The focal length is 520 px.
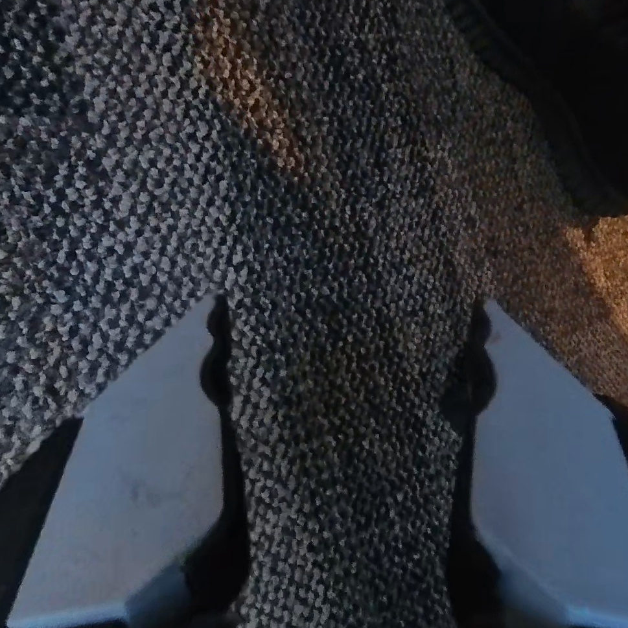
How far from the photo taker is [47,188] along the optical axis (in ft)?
0.74

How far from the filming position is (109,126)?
24.2 centimetres

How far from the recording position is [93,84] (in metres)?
0.24

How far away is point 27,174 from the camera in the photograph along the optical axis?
22.2 centimetres

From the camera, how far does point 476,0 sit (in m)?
0.38

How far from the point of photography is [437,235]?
351 mm

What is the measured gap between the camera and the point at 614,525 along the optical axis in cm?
6.7

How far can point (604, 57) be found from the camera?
385mm

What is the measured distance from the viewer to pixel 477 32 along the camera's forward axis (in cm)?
38.7

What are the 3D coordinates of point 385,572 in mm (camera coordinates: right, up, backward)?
(44, -155, -296)
